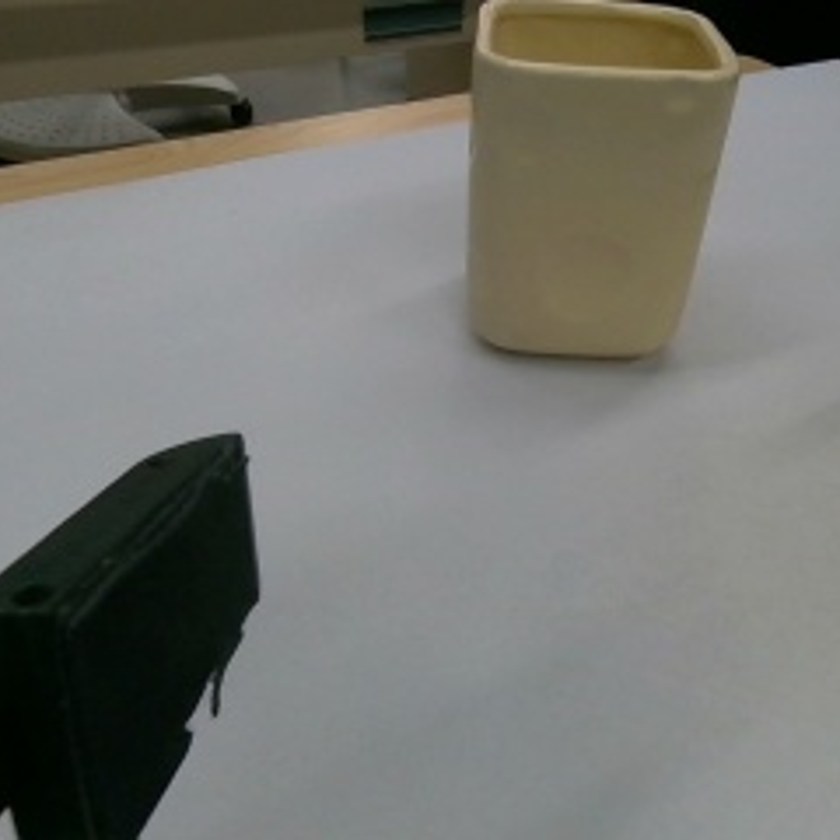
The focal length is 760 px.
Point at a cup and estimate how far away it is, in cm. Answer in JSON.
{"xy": [603, 78], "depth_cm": 22.1}
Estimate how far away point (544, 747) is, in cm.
18.4
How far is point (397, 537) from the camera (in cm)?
23.0
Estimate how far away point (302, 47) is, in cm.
138.0
